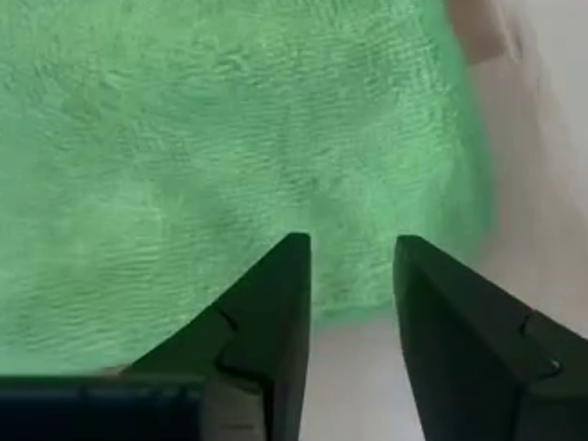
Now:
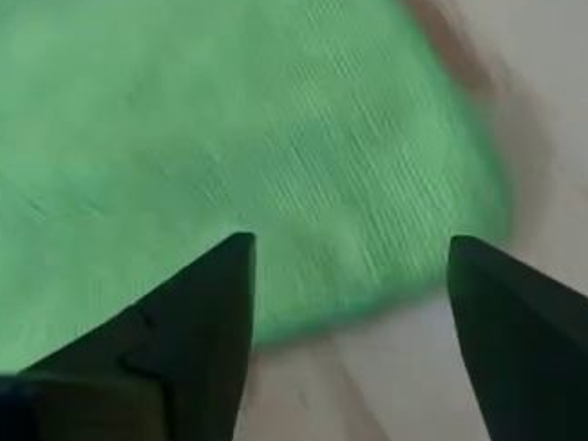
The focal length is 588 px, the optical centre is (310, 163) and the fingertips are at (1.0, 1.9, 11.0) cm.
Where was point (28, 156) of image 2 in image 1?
out of view
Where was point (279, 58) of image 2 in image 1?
out of view
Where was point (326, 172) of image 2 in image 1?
[270, 139]
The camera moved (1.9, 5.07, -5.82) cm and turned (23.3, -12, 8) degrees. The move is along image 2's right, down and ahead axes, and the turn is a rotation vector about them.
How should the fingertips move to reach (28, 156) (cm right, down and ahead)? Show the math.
In image 1: out of view, so can't triangulate
Estimated depth: about 23.6 cm
Right of the camera = (x - centre x) * depth / focal length = (28 - 310) * 23.6 / 588 = -11.3 cm
Down from the camera = (y - centre y) * depth / focal length = (156 - 163) * 23.6 / 588 = -0.3 cm
Offset = (right, down, depth) - fingertips = (-11.3, -0.3, 23.6) - (1.0, 1.9, 11.0) = (-12.3, -2.2, 12.6) cm
Is that point where the fingertips would close? no
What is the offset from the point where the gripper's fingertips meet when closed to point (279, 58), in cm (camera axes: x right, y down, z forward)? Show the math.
In image 1: out of view, so can't triangulate
Estimated depth: about 22.3 cm
Right of the camera = (x - centre x) * depth / focal length = (279 - 310) * 22.3 / 588 = -1.2 cm
Down from the camera = (y - centre y) * depth / focal length = (58 - 163) * 22.3 / 588 = -4.0 cm
Offset = (right, down, depth) - fingertips = (-1.2, -4.0, 22.3) - (1.0, 1.9, 11.0) = (-2.2, -5.9, 11.3) cm
Is that point where the fingertips would close? no
